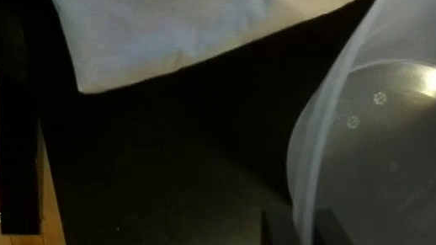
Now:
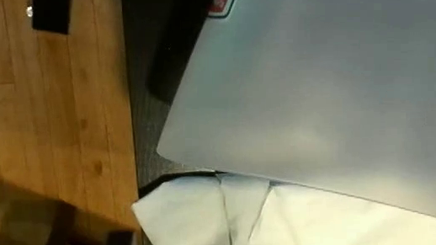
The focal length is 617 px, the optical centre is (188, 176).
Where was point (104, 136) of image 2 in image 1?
out of view
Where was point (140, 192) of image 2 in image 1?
out of view
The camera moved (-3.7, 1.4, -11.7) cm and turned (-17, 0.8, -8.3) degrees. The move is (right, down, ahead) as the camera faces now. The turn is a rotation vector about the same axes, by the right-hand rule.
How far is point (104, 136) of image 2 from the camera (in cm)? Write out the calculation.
Same point in image 1: out of view, so can't triangulate
Depth by eye ≈ 140.6 cm
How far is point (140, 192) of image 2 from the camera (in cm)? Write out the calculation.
Same point in image 1: out of view, so can't triangulate
Depth by eye ≈ 63.4 cm
